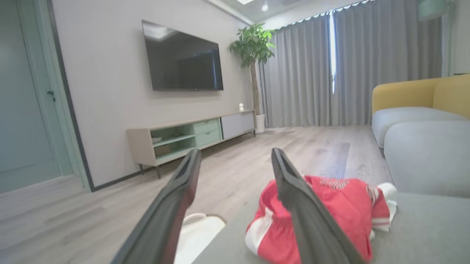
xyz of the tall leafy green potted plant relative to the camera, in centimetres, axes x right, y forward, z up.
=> (29.6, 308.5, 162.3)
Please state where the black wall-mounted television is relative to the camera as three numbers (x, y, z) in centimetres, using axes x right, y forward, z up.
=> (-63.9, 223.0, 105.0)
